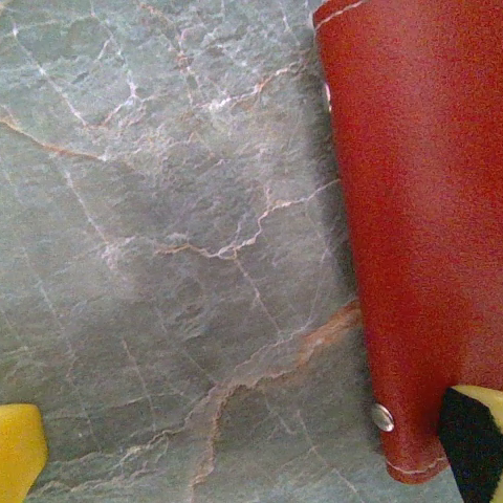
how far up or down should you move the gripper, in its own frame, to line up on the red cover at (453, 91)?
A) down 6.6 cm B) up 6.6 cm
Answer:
B
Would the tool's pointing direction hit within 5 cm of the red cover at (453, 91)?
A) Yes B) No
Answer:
B
